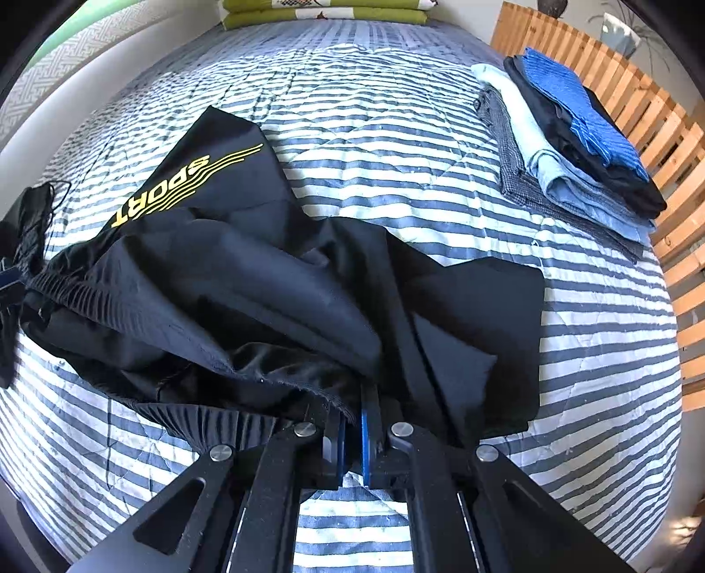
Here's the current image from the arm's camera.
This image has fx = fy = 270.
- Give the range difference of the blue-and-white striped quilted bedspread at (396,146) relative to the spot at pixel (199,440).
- 11.2 cm
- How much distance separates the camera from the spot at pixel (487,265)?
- 17.8 cm
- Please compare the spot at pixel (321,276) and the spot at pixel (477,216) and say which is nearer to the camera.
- The spot at pixel (321,276)
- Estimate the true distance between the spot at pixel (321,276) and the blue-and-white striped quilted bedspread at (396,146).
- 18.0 cm
